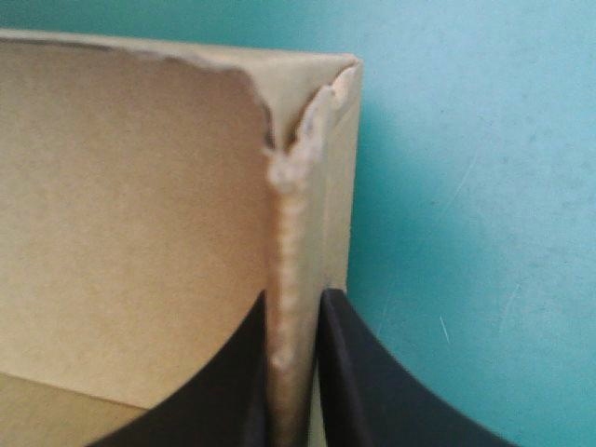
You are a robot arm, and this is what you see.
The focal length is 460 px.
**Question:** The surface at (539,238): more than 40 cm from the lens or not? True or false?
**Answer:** false

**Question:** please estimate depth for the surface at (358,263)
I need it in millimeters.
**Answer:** 209 mm

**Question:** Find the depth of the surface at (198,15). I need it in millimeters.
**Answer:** 220 mm

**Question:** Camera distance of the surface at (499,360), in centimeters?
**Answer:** 19.7 cm

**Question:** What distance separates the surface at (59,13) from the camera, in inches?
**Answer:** 9.4 in

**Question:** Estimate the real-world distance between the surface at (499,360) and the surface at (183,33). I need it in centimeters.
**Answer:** 20.6 cm

